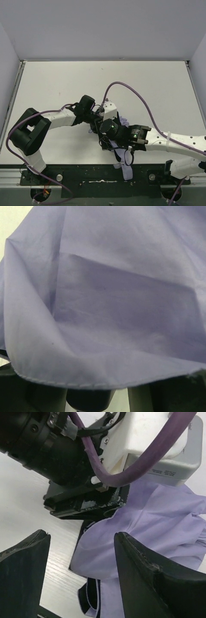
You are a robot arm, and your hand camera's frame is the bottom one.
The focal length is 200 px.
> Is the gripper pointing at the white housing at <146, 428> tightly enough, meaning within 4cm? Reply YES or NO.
NO.
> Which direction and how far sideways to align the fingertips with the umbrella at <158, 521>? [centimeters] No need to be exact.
7 right
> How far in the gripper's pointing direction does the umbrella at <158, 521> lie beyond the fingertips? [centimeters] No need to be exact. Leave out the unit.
3
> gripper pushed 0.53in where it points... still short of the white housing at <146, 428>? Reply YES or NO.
YES.
